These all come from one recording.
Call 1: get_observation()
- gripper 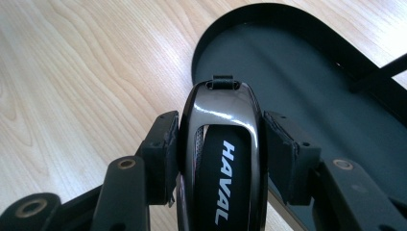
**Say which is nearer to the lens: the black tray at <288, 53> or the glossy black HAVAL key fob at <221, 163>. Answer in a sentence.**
That would be the glossy black HAVAL key fob.

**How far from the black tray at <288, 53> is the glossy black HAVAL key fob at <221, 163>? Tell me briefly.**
Somewhere around 0.200 m.

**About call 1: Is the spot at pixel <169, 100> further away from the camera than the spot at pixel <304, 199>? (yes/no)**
yes

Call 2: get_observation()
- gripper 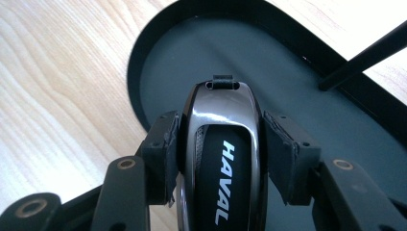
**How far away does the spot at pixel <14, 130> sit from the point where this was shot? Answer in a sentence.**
Its depth is about 0.200 m.

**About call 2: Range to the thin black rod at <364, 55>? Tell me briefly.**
About 0.135 m.

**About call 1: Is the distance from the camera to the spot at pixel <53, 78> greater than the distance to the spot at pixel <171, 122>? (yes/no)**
yes

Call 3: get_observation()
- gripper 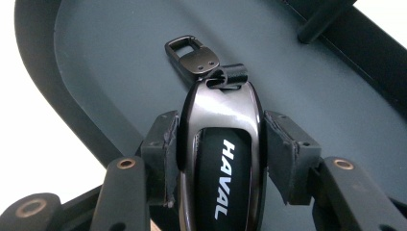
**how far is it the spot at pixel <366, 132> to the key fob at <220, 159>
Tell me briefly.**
roughly 0.110 m

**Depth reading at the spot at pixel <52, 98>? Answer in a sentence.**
Its depth is about 0.134 m.

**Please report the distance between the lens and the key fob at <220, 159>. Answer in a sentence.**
I'd estimate 0.083 m.

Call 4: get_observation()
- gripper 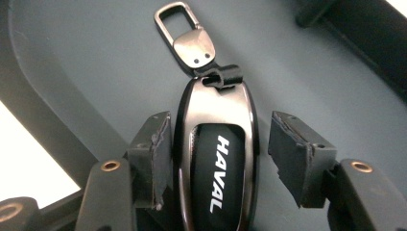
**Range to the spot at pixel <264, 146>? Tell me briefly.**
0.100 m from the camera.

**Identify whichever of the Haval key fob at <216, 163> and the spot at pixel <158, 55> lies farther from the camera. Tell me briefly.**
the spot at pixel <158, 55>

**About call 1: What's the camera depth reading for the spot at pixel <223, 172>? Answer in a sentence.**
I'd estimate 0.081 m.

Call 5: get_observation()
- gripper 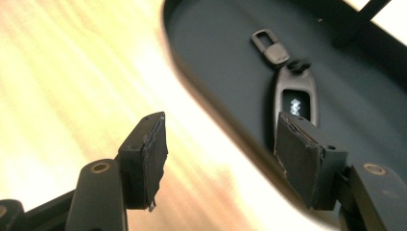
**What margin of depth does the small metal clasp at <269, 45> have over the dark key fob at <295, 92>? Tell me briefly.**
Around 0.033 m, I think.

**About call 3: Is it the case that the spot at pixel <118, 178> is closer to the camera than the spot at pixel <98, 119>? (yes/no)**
yes

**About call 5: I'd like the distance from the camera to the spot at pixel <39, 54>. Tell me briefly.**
Estimated at 0.207 m.

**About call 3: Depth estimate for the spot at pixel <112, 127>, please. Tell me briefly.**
Depth: 0.136 m.

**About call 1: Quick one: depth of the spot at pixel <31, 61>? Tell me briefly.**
Roughly 0.253 m.

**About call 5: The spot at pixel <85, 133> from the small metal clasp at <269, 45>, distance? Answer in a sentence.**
It comes to 0.193 m.

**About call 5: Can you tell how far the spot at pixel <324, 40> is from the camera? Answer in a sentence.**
It's about 0.213 m away.

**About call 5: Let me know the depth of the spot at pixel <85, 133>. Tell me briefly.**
Depth: 0.182 m.

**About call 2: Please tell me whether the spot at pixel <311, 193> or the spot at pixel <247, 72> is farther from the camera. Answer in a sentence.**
The spot at pixel <247, 72> is the farther one.

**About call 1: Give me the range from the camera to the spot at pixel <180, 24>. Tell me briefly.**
Maybe 0.255 m.

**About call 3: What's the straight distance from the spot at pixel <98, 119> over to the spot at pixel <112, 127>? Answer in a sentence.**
I'd say 0.011 m.

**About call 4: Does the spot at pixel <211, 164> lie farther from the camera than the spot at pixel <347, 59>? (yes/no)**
no

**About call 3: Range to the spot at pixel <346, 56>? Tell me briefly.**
0.138 m.

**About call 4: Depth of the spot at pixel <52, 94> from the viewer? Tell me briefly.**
Estimated at 0.115 m.

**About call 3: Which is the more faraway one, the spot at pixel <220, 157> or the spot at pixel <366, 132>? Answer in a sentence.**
The spot at pixel <366, 132> is more distant.

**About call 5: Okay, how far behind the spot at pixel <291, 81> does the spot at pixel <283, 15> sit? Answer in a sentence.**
The spot at pixel <283, 15> is 0.047 m farther back.

